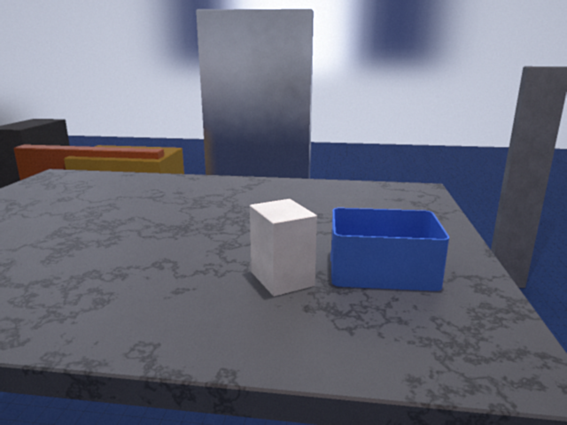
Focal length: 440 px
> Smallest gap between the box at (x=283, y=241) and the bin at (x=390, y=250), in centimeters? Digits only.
2
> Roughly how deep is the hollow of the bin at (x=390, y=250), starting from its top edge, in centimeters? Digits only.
6
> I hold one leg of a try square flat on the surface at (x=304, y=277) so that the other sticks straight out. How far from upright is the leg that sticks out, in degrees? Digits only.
90
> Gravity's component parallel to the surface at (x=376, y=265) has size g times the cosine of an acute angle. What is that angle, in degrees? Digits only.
0
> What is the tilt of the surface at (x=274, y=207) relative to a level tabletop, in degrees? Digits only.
0
